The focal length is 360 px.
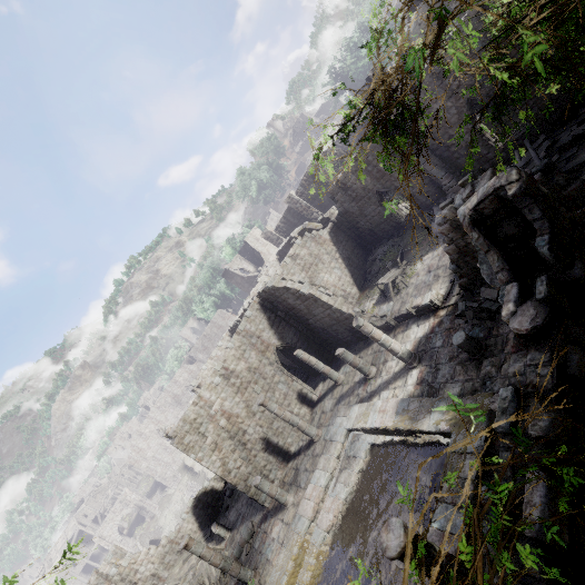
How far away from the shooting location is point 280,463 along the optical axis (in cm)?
2219

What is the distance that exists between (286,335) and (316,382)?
4159 mm

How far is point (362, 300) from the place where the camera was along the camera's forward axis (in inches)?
1068

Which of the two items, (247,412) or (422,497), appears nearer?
(422,497)

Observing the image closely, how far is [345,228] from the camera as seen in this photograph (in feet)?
96.7

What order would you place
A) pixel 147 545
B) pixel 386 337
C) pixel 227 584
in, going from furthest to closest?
pixel 147 545, pixel 227 584, pixel 386 337

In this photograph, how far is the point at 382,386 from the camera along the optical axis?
17572mm

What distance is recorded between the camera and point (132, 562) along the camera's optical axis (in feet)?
84.5

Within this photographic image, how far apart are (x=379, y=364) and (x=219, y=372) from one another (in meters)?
9.83

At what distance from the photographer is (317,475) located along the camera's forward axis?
17.5 m

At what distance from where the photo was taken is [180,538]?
2722 cm

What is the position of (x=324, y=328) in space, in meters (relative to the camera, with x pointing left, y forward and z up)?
(-2.09, 23.80, -2.34)

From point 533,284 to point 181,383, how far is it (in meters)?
68.2

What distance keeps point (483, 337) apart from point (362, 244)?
1744cm

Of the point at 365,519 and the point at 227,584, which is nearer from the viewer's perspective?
the point at 365,519

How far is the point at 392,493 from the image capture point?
13.3 metres

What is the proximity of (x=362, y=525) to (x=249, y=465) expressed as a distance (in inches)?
354

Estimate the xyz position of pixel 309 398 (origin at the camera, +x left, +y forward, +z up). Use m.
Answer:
(-1.13, 24.07, -6.96)

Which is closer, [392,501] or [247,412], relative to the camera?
[392,501]

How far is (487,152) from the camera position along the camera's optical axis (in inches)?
767

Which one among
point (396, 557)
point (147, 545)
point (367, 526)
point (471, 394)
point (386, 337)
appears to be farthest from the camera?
point (147, 545)

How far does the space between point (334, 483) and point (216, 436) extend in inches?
301

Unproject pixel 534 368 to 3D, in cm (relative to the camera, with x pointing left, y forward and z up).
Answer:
(-328, 496, -102)
